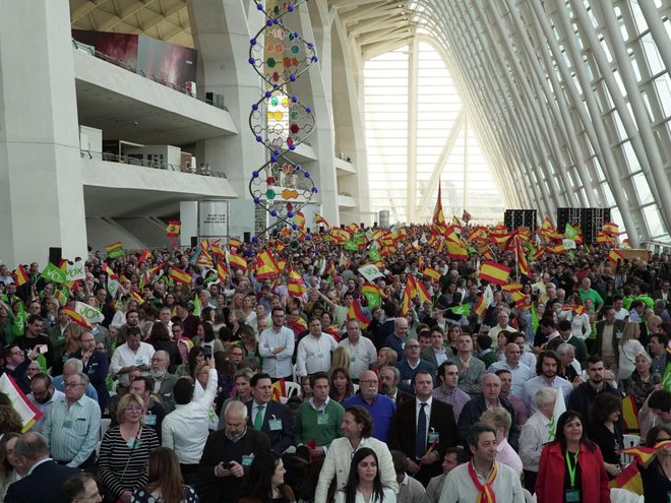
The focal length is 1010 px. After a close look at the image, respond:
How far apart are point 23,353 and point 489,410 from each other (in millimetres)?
5492

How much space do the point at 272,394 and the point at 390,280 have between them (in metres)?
12.2

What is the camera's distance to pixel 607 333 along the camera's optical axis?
12721mm

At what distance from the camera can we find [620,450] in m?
7.25

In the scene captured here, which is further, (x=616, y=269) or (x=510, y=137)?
(x=510, y=137)

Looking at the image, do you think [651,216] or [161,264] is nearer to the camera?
[161,264]

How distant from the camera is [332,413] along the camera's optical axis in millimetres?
8119

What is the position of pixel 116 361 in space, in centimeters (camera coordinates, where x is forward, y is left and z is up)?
(1048, 226, -113)

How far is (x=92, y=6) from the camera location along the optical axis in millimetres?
57478

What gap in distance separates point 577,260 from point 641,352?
17.9 m

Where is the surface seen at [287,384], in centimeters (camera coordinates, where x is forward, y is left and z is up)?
(1044, 50, -137)

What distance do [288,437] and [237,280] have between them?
1315 cm

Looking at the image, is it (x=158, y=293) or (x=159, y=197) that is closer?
(x=158, y=293)

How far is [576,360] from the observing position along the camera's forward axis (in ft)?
36.7

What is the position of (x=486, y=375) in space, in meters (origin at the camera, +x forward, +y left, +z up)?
(8.13, -1.22, -1.00)

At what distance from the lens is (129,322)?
12.3 meters

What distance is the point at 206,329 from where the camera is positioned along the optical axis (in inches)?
488

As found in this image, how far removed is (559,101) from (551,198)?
16.8 meters

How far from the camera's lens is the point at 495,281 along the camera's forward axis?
16814 millimetres

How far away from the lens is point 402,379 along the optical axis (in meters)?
10.0

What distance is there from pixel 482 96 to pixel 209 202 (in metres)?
30.9

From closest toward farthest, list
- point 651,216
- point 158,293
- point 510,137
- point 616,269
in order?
1. point 158,293
2. point 616,269
3. point 651,216
4. point 510,137

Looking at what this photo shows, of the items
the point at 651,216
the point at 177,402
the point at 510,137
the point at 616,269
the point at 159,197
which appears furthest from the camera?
the point at 510,137
